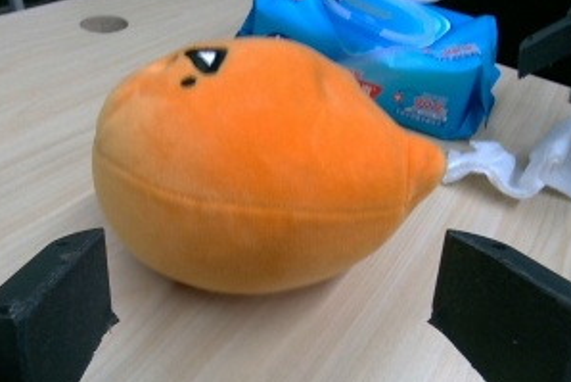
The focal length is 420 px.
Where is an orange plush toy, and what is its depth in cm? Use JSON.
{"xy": [261, 177], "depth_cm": 14.2}
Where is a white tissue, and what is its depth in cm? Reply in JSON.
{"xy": [562, 152], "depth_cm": 25.0}
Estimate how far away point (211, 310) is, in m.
0.201
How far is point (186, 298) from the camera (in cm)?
20.4
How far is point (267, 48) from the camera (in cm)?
15.7
